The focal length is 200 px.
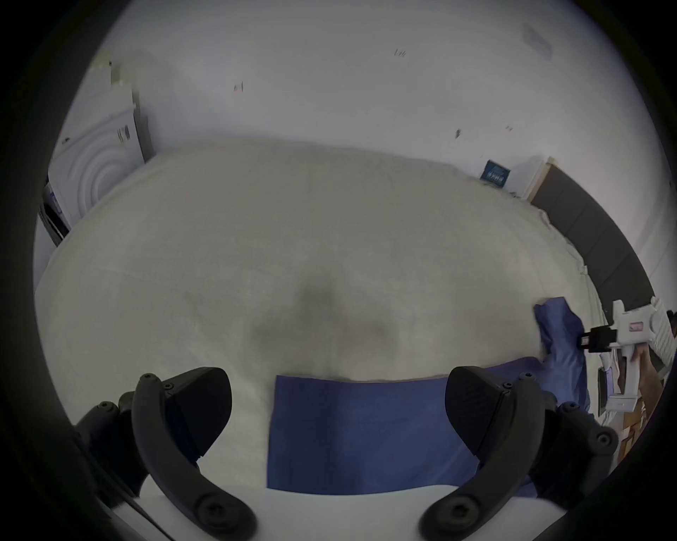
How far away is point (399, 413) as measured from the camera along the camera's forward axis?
0.169 meters

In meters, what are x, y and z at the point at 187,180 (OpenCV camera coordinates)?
(-0.409, -0.244, 0.401)

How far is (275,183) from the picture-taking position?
411mm

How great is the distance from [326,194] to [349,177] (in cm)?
11.9

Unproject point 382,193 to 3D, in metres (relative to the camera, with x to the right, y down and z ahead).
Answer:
(0.102, -0.181, 0.437)

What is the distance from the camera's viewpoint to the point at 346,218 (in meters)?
0.351

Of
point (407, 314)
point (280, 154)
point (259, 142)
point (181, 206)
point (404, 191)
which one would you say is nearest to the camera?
point (407, 314)

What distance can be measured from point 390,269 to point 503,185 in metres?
1.078

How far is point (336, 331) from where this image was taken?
219mm

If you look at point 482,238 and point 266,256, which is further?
point 482,238

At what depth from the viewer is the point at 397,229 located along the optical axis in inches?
13.83

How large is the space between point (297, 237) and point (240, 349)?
0.184m

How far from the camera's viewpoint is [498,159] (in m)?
0.694

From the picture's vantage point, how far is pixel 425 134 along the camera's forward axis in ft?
2.245

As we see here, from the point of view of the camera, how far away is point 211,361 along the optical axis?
0.173 m

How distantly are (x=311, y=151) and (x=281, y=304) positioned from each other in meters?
0.575

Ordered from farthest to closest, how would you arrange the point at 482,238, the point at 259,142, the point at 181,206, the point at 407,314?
the point at 259,142, the point at 482,238, the point at 181,206, the point at 407,314

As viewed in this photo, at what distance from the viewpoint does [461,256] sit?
333 millimetres

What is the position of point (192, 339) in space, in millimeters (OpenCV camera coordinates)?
(-170, 79, 182)

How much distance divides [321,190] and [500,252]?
0.437 m

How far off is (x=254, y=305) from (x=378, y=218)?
26.8 cm

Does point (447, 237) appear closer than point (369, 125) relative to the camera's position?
Yes

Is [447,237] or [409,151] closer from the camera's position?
[447,237]
